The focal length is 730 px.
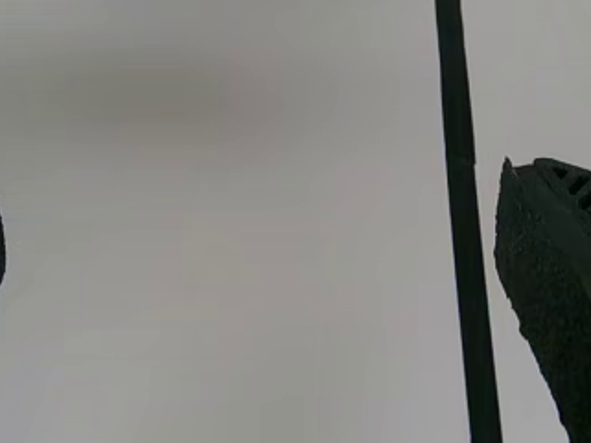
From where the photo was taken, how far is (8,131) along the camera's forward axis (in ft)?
1.557

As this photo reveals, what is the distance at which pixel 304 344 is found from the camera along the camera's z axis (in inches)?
17.06

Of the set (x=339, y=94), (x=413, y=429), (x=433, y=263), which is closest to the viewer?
(x=413, y=429)

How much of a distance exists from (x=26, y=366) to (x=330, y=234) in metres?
0.193

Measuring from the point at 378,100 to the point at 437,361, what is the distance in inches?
6.82

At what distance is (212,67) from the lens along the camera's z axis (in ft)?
1.611

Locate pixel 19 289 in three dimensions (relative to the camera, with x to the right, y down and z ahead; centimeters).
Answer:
(-16.6, 4.0, 44.2)

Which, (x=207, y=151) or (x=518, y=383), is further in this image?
(x=207, y=151)

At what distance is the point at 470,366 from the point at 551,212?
0.349m

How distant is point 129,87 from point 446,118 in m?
0.215

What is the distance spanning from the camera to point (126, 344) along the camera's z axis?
0.432m

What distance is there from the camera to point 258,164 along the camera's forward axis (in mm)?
469

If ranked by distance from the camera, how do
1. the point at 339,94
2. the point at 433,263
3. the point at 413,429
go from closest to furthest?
1. the point at 413,429
2. the point at 433,263
3. the point at 339,94

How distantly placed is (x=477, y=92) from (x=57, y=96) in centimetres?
28.5

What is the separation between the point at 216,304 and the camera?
0.440m

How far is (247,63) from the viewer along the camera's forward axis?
492 mm

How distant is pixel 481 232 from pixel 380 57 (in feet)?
0.456

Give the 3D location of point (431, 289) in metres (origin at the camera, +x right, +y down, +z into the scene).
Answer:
(0.082, 0.040, 0.444)

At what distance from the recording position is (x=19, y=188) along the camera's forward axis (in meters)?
0.462

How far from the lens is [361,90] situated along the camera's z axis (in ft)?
1.596

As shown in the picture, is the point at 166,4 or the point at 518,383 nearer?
the point at 518,383

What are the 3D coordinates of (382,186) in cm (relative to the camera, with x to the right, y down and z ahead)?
(5.6, -2.3, 46.4)

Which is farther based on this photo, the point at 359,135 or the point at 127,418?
the point at 359,135
